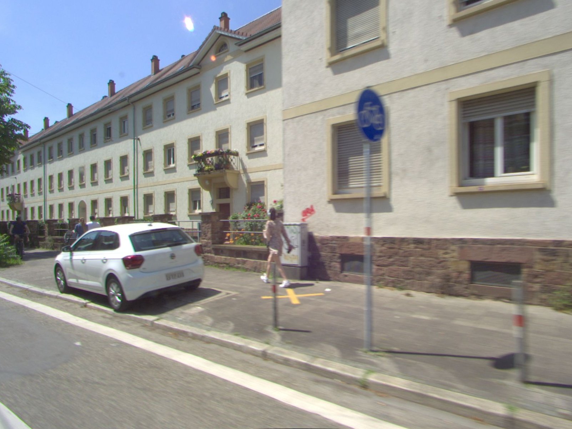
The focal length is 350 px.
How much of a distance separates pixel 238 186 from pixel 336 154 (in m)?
11.5

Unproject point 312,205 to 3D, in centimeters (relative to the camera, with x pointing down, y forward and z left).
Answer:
(-20, 834, -65)

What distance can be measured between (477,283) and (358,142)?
366 cm

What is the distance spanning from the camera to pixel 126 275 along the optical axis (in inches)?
240

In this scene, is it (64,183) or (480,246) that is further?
(64,183)

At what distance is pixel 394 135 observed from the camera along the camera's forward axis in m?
7.04

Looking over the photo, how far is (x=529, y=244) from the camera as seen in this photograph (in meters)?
5.49

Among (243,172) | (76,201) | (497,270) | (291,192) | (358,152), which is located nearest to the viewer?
(497,270)

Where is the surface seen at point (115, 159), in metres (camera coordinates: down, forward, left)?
(-4.17, 28.46, 13.51)

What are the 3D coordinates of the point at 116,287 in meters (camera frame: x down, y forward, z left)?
(1.26, 6.32, 3.01)

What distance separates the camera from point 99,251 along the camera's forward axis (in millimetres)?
6786

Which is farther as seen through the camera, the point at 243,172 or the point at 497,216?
the point at 243,172

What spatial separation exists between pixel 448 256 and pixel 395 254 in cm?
102

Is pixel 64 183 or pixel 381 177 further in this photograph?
pixel 64 183

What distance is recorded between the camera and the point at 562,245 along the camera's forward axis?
5.21 meters

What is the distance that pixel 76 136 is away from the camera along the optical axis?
111ft

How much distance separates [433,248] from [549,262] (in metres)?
1.77

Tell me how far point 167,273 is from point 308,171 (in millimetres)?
3900

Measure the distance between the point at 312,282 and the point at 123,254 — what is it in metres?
3.82

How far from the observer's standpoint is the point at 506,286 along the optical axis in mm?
5707

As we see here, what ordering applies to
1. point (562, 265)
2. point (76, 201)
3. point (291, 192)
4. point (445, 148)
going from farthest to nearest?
point (76, 201), point (291, 192), point (445, 148), point (562, 265)

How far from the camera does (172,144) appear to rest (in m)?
23.4

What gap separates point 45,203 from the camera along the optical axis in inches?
1560
